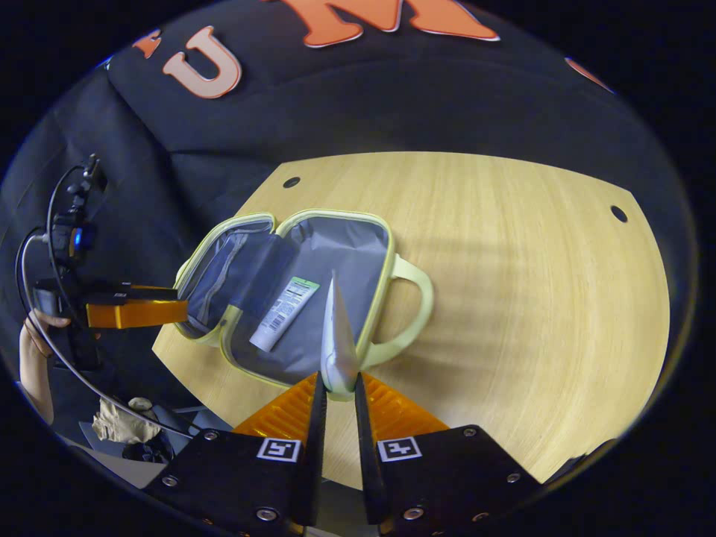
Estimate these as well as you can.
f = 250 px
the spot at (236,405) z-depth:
290mm
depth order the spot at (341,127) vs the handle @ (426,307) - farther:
The spot at (341,127)
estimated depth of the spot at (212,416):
923mm
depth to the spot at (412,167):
512mm
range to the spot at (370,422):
87mm
